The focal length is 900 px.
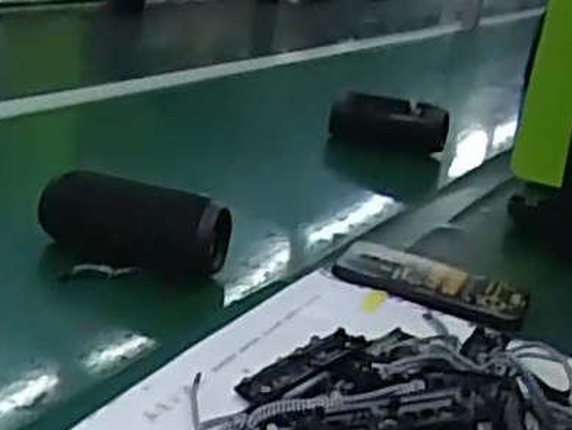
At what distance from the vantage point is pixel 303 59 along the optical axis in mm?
1606

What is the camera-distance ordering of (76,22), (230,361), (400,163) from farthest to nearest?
(76,22), (400,163), (230,361)

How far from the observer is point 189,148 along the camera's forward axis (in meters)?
1.41

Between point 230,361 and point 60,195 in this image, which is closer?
point 230,361

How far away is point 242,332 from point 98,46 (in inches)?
51.42

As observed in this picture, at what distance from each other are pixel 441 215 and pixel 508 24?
1600mm

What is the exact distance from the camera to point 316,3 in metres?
2.23

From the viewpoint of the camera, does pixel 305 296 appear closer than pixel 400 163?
Yes

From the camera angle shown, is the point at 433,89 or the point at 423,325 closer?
the point at 423,325

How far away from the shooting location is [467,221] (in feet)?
3.06

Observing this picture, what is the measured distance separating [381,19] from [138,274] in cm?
174.3

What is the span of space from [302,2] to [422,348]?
1.74 metres

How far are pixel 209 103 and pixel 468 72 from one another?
2.497ft

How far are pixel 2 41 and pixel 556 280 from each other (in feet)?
3.61

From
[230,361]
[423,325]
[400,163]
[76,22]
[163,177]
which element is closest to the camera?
[230,361]

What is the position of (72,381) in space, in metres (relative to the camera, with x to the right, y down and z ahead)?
(-0.233, 0.181, 0.991)

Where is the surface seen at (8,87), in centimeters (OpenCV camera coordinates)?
(-51.7, -23.8, 168.3)

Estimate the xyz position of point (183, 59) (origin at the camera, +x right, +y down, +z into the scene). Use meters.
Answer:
(-0.231, -0.352, 2.027)

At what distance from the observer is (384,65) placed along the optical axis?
176.8cm

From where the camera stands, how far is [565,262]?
93.1cm

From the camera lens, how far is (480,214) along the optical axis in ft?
3.11

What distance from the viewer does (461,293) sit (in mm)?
728

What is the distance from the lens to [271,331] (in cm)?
64.2
